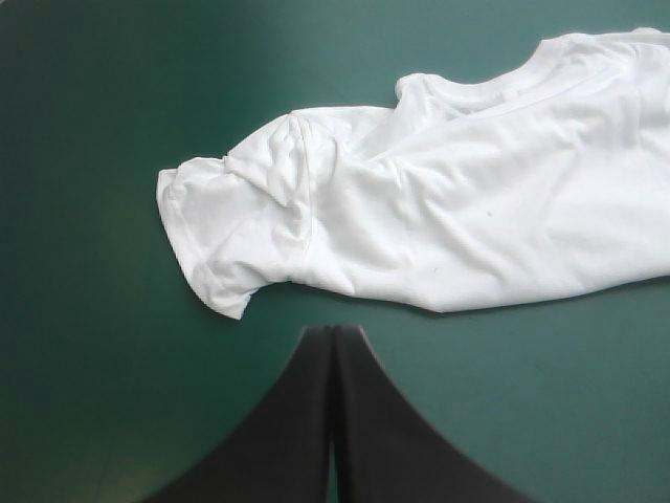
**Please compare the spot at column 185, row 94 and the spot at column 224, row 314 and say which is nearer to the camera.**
the spot at column 224, row 314

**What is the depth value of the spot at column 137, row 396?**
roughly 414 mm

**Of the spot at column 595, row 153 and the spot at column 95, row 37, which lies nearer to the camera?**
the spot at column 595, row 153

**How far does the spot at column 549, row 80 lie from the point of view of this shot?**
roughly 523 mm

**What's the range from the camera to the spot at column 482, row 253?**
roughly 438 mm

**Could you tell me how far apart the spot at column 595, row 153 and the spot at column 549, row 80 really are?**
roughly 92 mm

